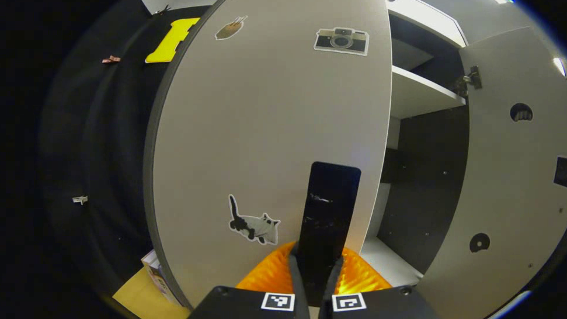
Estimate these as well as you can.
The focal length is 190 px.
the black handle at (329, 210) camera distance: 5.5 inches
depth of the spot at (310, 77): 6.3 inches
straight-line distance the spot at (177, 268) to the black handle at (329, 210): 8.7 inches
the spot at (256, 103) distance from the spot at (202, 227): 6.1 inches
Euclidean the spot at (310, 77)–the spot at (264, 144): 3.3 inches
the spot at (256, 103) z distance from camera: 6.7 inches
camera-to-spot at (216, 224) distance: 6.8 inches
